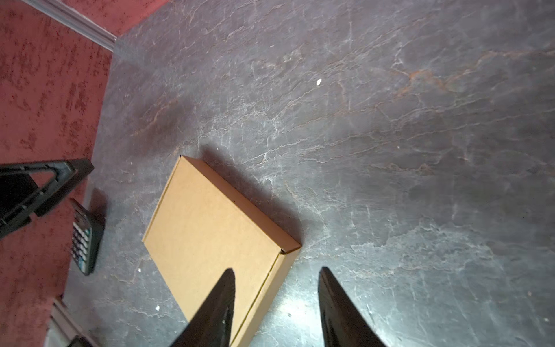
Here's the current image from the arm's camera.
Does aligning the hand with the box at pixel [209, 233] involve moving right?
No

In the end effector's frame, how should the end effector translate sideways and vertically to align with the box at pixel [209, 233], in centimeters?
7.4 to the left, 7.9 down

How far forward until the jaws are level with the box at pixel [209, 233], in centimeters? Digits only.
11.2

